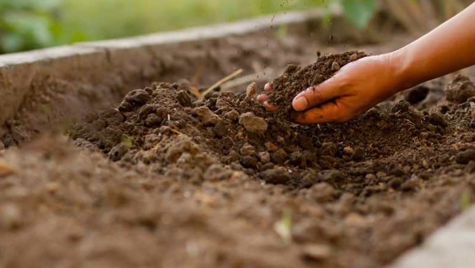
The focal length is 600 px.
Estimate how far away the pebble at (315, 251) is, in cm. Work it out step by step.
Opposite edges: (302, 250), (332, 253)
Real size ≈ 6.2 cm
Apparent size = √((332 − 302)² + (253 − 250)²) = 30 px
Distance from the camera = focal length × real size / apparent size = 600 × 6.2 / 30 = 124.0 cm
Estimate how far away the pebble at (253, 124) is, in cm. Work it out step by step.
Opposite edges: (239, 117), (266, 130)
Real size ≈ 10.4 cm
Apparent size = √((266 − 239)² + (130 − 117)²) = 30 px
Distance from the camera = focal length × real size / apparent size = 600 × 10.4 / 30 = 208.0 cm
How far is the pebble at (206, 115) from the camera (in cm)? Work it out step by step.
Opposite edges: (196, 107), (214, 125)
Real size ≈ 8.8 cm
Apparent size = √((214 − 196)² + (125 − 107)²) = 25 px
Distance from the camera = focal length × real size / apparent size = 600 × 8.8 / 25 = 211.2 cm
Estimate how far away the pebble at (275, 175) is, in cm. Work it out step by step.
Opposite edges: (262, 178), (289, 173)
Real size ≈ 8.2 cm
Apparent size = √((289 − 262)² + (178 − 173)²) = 27 px
Distance from the camera = focal length × real size / apparent size = 600 × 8.2 / 27 = 182.2 cm
